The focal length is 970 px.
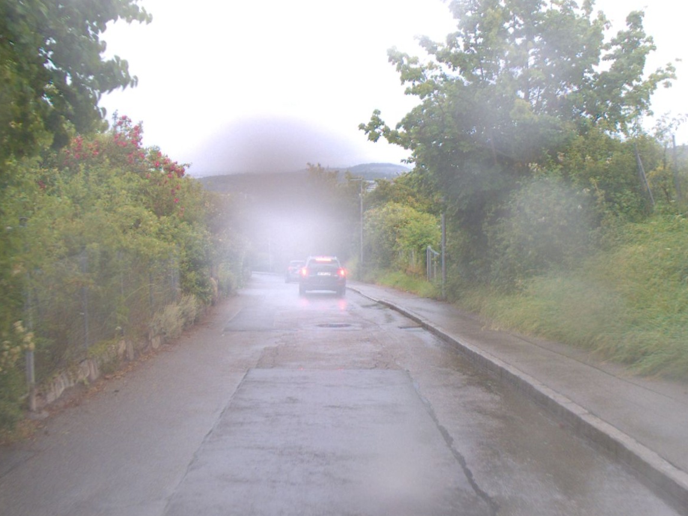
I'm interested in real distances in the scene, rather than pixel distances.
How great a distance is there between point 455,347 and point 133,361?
520 cm

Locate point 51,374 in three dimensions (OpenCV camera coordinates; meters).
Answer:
(-2.78, 1.06, 9.45)

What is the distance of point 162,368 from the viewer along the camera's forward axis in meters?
12.5

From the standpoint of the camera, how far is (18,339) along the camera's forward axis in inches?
300

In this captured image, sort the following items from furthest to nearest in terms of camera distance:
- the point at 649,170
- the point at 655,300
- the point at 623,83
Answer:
the point at 623,83 → the point at 649,170 → the point at 655,300

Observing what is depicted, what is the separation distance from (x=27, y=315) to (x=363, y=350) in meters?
7.50

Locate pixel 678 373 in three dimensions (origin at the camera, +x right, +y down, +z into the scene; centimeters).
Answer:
(351, 116, 1002)

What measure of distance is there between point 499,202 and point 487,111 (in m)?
2.07

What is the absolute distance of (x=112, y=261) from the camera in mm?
11915

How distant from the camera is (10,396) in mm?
7282

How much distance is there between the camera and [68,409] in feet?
30.2

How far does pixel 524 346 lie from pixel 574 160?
7826mm

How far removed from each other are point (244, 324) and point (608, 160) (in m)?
8.10

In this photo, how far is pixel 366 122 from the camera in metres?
22.9

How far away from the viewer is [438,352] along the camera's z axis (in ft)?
47.9

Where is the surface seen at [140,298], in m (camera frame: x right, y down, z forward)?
(-2.97, 0.56, 14.42)

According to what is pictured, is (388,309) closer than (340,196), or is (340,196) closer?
(388,309)

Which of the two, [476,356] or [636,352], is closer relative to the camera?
[636,352]

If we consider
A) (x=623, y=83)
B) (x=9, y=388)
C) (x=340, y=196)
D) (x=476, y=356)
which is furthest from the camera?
(x=340, y=196)

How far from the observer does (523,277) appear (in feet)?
64.7

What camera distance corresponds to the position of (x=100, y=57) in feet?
26.3

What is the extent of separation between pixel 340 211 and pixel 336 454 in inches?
2782

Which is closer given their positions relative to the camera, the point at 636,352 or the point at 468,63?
the point at 636,352
